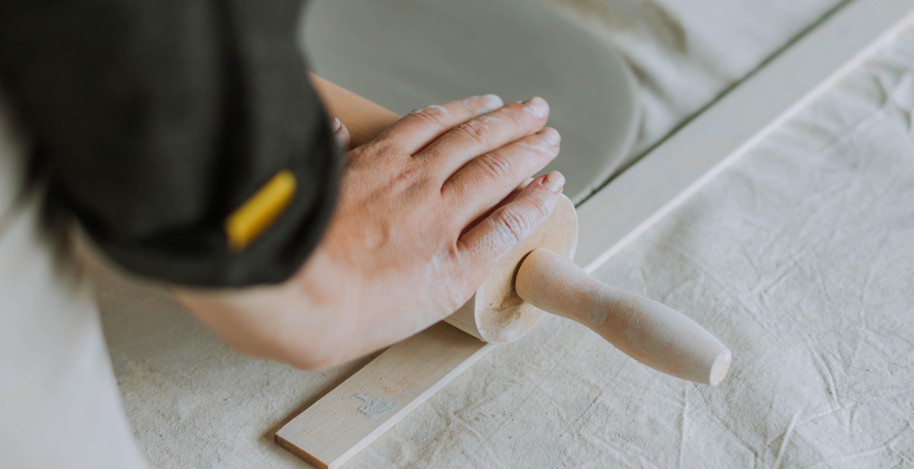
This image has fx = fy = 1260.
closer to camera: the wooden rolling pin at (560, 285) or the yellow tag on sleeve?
the yellow tag on sleeve
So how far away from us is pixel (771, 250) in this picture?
747 mm
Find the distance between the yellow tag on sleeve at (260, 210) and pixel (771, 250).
402 mm
